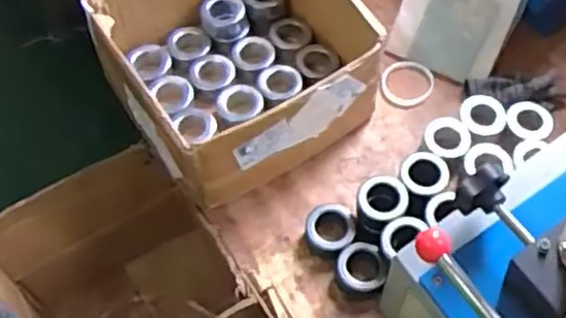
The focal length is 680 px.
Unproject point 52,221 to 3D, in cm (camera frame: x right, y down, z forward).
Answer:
(-33.6, 9.0, 104.3)

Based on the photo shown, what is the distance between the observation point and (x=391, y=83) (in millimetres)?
1097

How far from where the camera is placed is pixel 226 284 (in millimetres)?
1215

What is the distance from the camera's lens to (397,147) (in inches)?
40.48

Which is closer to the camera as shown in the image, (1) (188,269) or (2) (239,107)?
(2) (239,107)

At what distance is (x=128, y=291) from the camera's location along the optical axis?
1.215 meters

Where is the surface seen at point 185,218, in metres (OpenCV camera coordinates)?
(-0.181, 0.110, 1.307)

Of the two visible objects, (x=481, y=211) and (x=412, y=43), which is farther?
(x=412, y=43)

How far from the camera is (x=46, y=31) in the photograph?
1968 millimetres

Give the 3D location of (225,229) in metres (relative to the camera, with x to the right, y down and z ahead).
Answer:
(-0.078, 0.097, 0.965)

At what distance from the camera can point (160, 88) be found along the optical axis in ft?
3.395

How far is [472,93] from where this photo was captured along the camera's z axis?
3.431 feet

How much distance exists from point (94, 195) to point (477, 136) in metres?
0.574

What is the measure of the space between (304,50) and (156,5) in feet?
0.767

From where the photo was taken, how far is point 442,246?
593mm

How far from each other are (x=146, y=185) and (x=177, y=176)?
17.0cm

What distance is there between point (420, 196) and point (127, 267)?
59.2cm

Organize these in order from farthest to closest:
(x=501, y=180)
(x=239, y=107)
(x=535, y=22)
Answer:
(x=535, y=22), (x=239, y=107), (x=501, y=180)

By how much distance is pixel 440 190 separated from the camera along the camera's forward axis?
90.3 centimetres

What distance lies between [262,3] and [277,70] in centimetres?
12.0

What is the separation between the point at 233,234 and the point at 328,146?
192mm

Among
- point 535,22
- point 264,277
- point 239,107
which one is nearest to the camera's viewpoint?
point 264,277

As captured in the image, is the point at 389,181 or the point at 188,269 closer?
the point at 389,181
